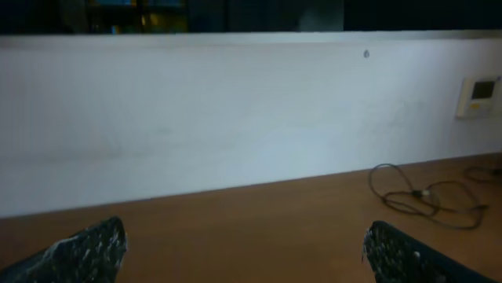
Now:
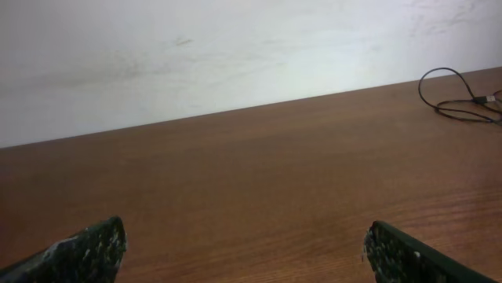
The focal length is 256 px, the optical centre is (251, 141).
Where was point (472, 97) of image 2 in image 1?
[411, 190]
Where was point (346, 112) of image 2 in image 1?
[308, 199]
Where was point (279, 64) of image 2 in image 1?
[251, 152]
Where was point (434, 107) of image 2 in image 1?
[382, 198]
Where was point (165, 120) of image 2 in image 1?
[139, 198]
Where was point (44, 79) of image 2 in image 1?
[24, 156]
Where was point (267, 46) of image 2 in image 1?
[241, 137]
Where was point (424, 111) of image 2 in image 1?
[374, 201]
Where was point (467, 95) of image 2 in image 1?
[407, 188]
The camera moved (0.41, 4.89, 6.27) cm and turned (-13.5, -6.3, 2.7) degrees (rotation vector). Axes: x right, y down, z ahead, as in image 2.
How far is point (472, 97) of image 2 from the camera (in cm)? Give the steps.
Match in image 1: (411, 190)
Lens distortion: small
Without the rotation = (411, 190) rotated by (13.5, 6.3, -2.7) degrees = (451, 122)
Disparity in y = 122 - 97 = 25 px
Pixels from centre = 122 - 141 = -19 px
Depth = (focal length * move down - pixels from centre * move ahead) / disparity = (256 * 4.89 - (-19) * 6.27) / 25 = (1251.84 - (-119.13)) / 25 = 1370.97 / 25 = 54.8 cm
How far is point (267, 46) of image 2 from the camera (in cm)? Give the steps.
Match in image 1: (241, 137)
Lens distortion: small
Without the rotation = (241, 137) rotated by (13.5, 6.3, -2.7) degrees = (268, 75)
Disparity in y = 75 - 46 = 29 px
Pixels from centre = 75 - 141 = -66 px
Depth = (focal length * move down - pixels from centre * move ahead) / disparity = (256 * 4.89 - (-66) * 6.27) / 29 = (1251.84 - (-413.82)) / 29 = 1665.66 / 29 = 57.4 cm
